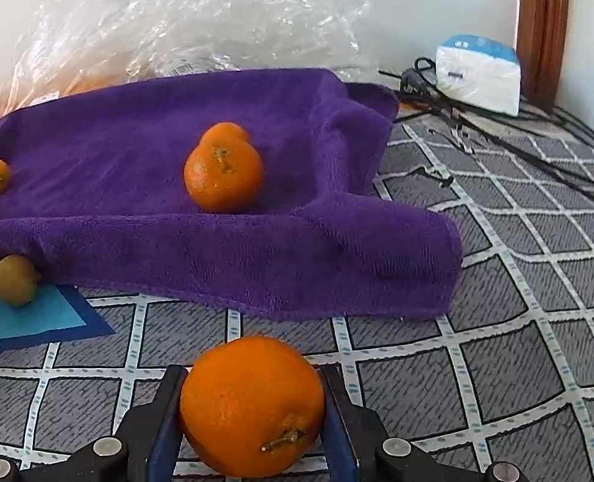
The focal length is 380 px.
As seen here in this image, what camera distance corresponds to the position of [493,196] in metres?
0.209

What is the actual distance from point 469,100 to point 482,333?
284 millimetres

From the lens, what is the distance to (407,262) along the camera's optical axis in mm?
137

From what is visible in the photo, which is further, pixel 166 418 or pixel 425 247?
pixel 425 247

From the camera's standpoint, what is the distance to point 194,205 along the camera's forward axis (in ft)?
0.666

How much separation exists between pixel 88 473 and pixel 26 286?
135 millimetres

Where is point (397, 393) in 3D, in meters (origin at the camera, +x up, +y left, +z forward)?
(-0.053, -0.037, 0.122)

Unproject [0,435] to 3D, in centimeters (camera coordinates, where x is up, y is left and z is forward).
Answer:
(-7.8, 12.0, 10.2)

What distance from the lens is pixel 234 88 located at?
29.4 cm

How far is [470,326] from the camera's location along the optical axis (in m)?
0.140

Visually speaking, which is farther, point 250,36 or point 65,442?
point 250,36

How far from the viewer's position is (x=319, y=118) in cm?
22.3

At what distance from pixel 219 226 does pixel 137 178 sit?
122 mm

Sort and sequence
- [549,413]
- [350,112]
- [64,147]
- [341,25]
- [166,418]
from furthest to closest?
[341,25]
[64,147]
[350,112]
[549,413]
[166,418]

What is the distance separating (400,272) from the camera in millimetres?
139

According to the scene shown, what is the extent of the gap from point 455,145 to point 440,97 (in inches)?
4.02

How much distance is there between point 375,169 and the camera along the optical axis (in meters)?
0.205

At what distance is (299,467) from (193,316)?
3.05 inches

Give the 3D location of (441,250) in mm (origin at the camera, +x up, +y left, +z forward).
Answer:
(-3, -55, 135)

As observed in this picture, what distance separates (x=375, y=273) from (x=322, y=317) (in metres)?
0.028

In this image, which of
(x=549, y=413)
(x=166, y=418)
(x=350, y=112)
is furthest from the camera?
(x=350, y=112)

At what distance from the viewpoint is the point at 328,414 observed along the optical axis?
0.092 m

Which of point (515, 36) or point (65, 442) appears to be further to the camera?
point (515, 36)
